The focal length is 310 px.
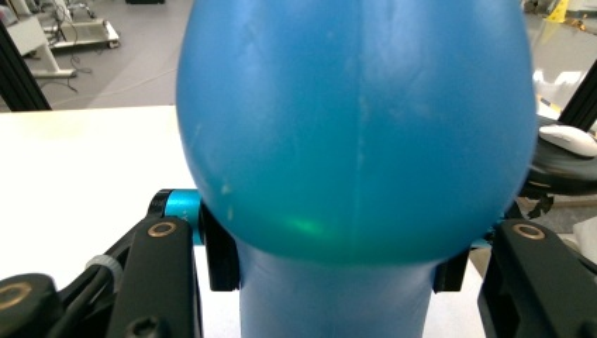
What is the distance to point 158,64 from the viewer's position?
6.773 feet

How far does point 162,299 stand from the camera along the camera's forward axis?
51mm

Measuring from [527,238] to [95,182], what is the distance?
36.7cm

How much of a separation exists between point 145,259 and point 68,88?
217.0cm

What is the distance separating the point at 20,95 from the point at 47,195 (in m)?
0.876

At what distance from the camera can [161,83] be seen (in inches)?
71.27

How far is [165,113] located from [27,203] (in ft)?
0.719

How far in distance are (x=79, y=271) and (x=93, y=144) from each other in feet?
0.613

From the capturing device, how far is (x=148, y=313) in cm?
4.8

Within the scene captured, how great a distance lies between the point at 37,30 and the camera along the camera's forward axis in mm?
1694

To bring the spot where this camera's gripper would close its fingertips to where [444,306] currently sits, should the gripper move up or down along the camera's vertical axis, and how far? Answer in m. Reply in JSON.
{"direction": "down", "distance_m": 0.098}

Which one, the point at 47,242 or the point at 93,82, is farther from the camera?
the point at 93,82

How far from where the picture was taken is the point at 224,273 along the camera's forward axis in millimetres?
82

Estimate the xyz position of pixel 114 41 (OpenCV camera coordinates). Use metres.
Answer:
(-1.361, -0.947, 2.260)

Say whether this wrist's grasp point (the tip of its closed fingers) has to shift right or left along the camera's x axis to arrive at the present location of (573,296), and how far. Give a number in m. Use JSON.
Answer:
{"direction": "right", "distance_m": 0.036}

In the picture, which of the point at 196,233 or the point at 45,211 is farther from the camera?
the point at 45,211

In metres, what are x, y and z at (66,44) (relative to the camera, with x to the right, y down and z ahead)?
(-1.642, -0.885, 2.159)

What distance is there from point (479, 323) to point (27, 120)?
595 millimetres

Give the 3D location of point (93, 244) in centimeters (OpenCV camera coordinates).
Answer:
(-17.6, 6.6, 26.2)

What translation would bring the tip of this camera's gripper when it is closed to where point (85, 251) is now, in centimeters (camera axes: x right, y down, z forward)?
(-19.0, 6.4, 14.4)

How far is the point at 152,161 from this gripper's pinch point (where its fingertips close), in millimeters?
298

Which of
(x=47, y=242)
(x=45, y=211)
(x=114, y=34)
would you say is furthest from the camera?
(x=114, y=34)

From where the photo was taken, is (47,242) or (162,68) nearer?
(47,242)

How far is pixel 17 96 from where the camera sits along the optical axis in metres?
0.908

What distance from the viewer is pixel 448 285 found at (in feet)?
0.255

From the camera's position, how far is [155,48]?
230.1cm

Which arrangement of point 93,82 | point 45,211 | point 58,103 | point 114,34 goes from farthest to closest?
1. point 114,34
2. point 93,82
3. point 58,103
4. point 45,211
